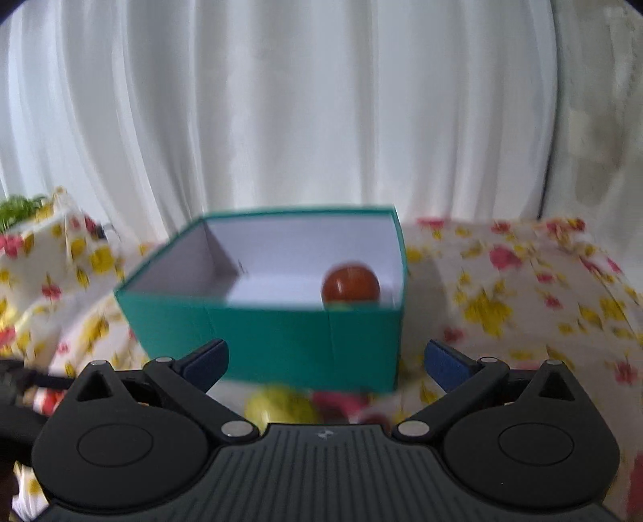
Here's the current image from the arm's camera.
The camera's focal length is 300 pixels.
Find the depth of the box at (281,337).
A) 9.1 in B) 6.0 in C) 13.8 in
A
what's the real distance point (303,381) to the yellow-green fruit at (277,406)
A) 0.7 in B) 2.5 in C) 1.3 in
B
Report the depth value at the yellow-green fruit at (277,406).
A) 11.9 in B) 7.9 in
B
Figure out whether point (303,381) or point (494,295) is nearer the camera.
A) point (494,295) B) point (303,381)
B
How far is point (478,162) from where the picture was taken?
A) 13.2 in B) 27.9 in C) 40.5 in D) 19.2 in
D
